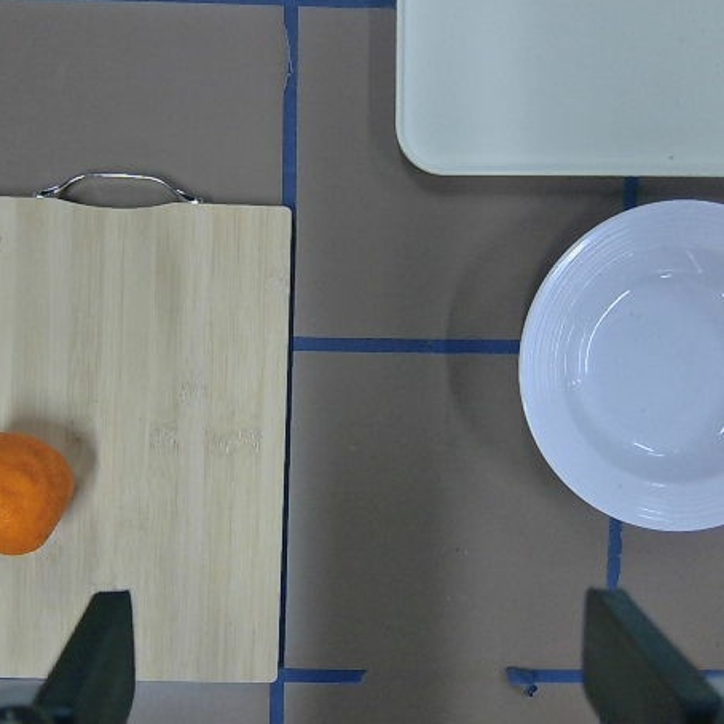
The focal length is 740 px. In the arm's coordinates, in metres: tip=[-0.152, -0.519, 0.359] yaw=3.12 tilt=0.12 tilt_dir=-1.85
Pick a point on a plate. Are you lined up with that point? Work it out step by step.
Plate: at (661, 372)
Where the gripper would land: (301, 425)
Gap right in the picture ~ 0.254 m
Gap up in the picture ~ 0.033 m
Picture right, in the arm's axes = (cos(yaw), sin(yaw)) = (cos(3.12), sin(3.12)) = (-1.000, 0.022)
Picture up, in the arm's axes = (-sin(yaw), cos(yaw)) = (-0.022, -1.000)
Move = gap right * picture right + gap up * picture up = 0.254 * (-1.000, 0.022) + 0.033 * (-0.022, -1.000) = (-0.255, -0.027) m
Goal = tip + move = (-0.152, -0.519) + (-0.255, -0.027) = (-0.407, -0.546) m
Length of the move = sqrt((-0.255)**2 + (-0.027)**2) = 0.256 m
Lined up (within 0.02 m)? 0.256 >= 0.02, so no
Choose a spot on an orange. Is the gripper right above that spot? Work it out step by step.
Orange: at (11, 483)
Where the gripper would land: (301, 425)
Gap right in the picture ~ -0.178 m
Gap up in the picture ~ -0.024 m
Picture right, in the arm's axes = (cos(yaw), sin(yaw)) = (cos(3.12), sin(3.12)) = (-1.000, 0.022)
Picture up, in the arm's axes = (-sin(yaw), cos(yaw)) = (-0.022, -1.000)
Move = gap right * picture right + gap up * picture up = -0.178 * (-1.000, 0.022) + (-0.024) * (-0.022, -1.000) = (0.179, 0.020) m
Goal = tip + move = (-0.152, -0.519) + (0.179, 0.020) = (0.027, -0.499) m
Length of the move = sqrt(0.179**2 + 0.020**2) = 0.180 m
Lined up (within 0.02 m)? 0.180 >= 0.02, so no
